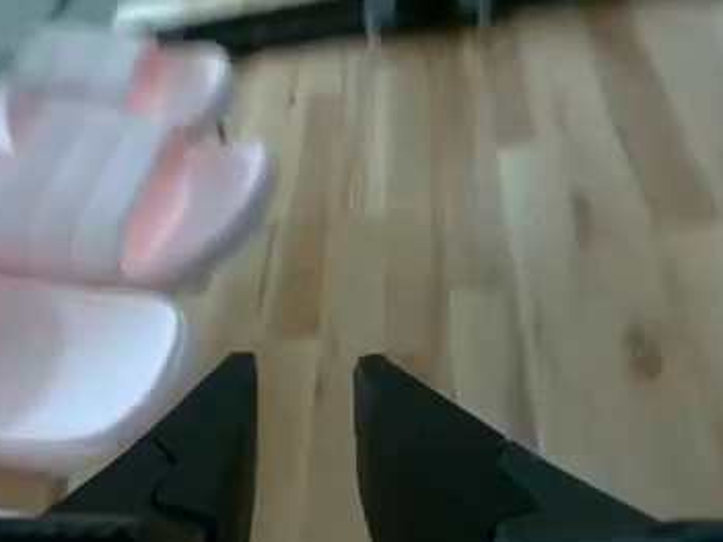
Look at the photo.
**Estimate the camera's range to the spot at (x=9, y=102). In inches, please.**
14.0

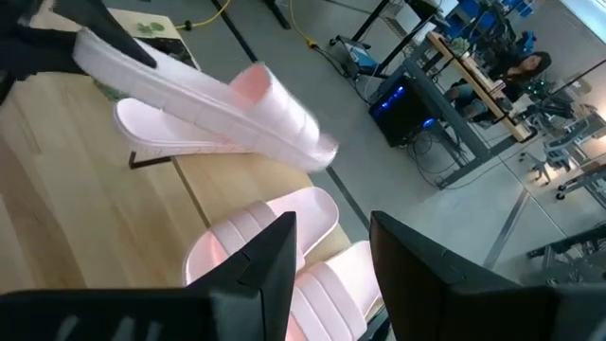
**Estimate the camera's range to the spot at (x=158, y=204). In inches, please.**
19.9

